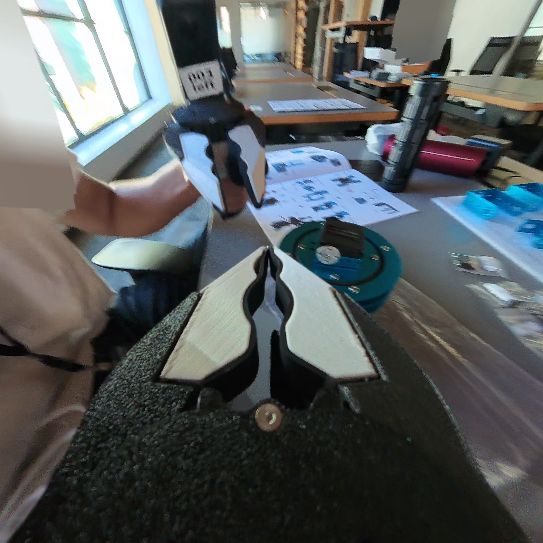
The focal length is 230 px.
Looking at this photo, is the round teal disc located at (379, 282) farther from the camera than point (224, 397)? -> Yes.
Which of the two, the dark ribbed cylinder located at (411, 132) or the open instruction booklet located at (329, 188), is further from the camera? -> the open instruction booklet
is point (148, 69) more distant from the lens than the small black box-shaped module located at (342, 235) -> Yes.
Tell me the distance between the round teal disc located at (379, 282) and point (377, 97). -> ~3062 mm
Depth-wise, point (31, 474) or point (267, 467): which comes first? -> Pretty sure it's point (267, 467).
How far back from the lens is point (541, 164)? -> About 1332 mm from the camera.
Please tell me the depth of point (370, 306) as seen from the camera. -> 201 mm.
quick q: point (377, 97) under 1000 mm from the cam? -> No.
